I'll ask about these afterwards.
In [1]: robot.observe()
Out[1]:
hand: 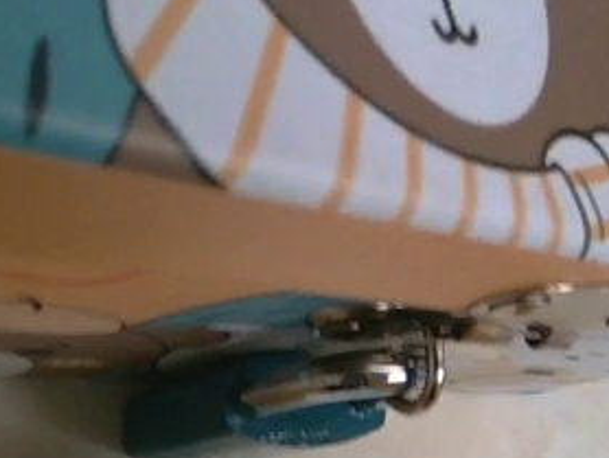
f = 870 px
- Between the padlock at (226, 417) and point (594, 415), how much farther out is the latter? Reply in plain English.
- Compared with the padlock at (226, 417), point (594, 415) is farther from the lens by 8.5 cm.
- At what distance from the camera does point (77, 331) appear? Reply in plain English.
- In this image, the depth of point (77, 331) is roughly 8.0 cm.
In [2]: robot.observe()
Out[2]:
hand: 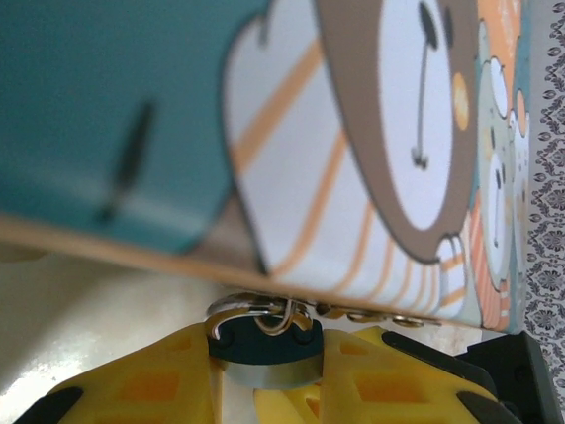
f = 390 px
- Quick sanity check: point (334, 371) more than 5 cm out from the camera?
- Yes.
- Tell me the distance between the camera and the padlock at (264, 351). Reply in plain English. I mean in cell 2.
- The padlock at (264, 351) sits 8.3 cm from the camera.
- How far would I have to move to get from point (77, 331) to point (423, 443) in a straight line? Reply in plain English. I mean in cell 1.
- Going straight from point (77, 331) to point (423, 443) covers 8.2 cm.
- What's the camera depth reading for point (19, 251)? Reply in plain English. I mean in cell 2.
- Seen from the camera, point (19, 251) lies at a depth of 8.5 cm.
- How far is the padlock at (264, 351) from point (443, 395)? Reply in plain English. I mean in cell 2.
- The segment joining the padlock at (264, 351) and point (443, 395) has a length of 3.5 cm.
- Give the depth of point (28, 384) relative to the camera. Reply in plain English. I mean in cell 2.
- Point (28, 384) appears at a camera distance of 8.9 cm.
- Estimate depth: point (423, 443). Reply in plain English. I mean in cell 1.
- Point (423, 443) is at a depth of 14.6 cm.
